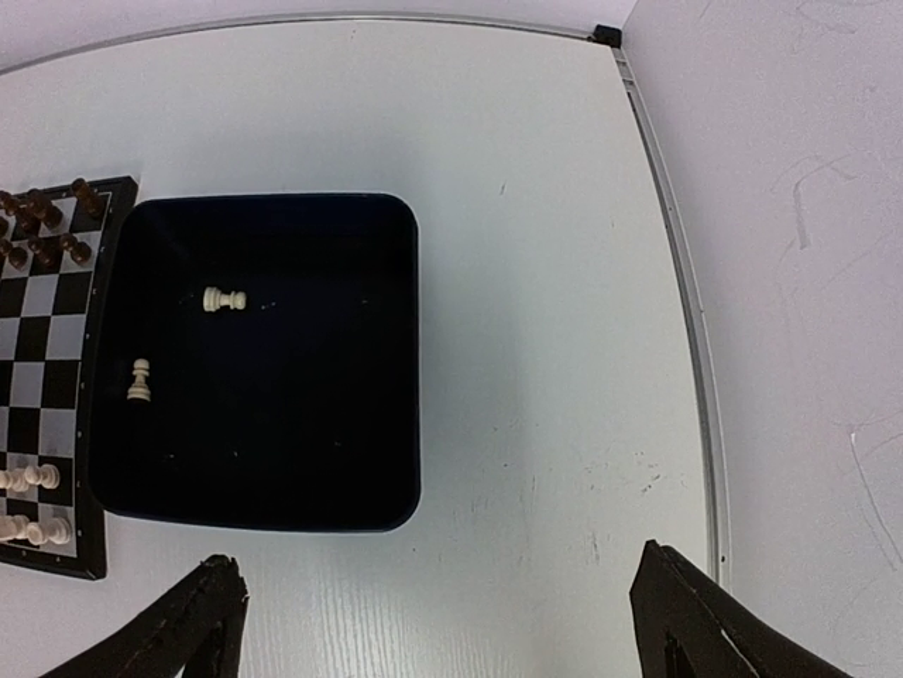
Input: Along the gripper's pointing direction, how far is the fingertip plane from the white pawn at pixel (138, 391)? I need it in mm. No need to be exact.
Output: 160 millimeters
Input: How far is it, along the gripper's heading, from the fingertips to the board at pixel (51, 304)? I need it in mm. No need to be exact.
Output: 190 millimeters
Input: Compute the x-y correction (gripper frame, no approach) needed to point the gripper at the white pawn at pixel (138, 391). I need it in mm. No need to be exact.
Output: 184 millimeters to the left / 56 millimeters down
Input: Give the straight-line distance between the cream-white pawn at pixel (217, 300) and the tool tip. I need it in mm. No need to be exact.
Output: 250 millimeters
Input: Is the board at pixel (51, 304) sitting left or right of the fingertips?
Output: left
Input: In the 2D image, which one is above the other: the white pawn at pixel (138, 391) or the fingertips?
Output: the white pawn at pixel (138, 391)
